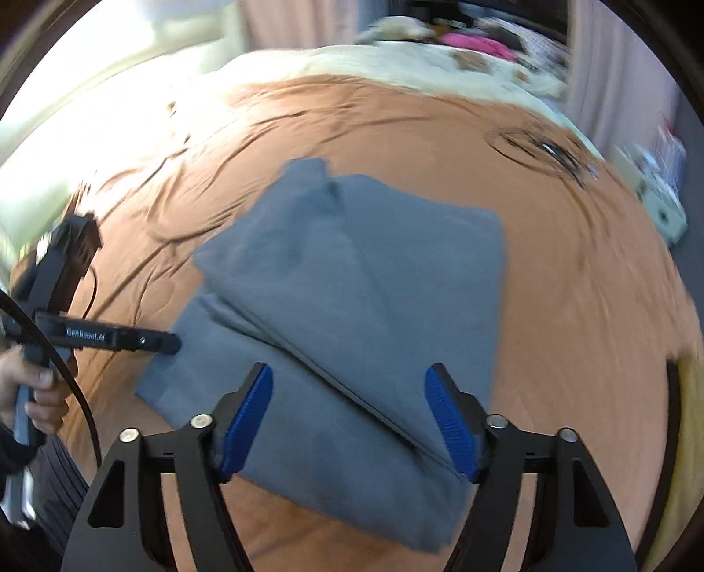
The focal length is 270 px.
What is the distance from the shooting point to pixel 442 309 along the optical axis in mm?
253

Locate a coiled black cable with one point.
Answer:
[541,150]

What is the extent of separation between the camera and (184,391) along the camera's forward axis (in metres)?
0.208

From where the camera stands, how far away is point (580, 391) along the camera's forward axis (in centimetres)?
20.6

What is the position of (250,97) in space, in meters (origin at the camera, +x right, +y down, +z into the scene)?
(-0.333, -0.666, 0.708)

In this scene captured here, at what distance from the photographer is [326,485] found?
17.0 cm

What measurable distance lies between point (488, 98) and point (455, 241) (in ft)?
2.063

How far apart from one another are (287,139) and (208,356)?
49.3cm

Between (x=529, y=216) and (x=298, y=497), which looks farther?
(x=529, y=216)

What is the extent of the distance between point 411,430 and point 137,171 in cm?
88.8

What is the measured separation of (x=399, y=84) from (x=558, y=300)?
0.741 meters

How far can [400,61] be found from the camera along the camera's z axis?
2.251 ft

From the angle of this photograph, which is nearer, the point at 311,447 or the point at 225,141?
the point at 311,447

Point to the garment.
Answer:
(352, 282)

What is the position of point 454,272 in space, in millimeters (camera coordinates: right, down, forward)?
(107, -28, 275)

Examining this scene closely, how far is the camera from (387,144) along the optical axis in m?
0.464

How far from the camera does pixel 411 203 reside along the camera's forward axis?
0.332m

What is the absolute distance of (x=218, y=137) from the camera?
0.596m

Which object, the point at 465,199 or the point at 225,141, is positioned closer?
the point at 465,199
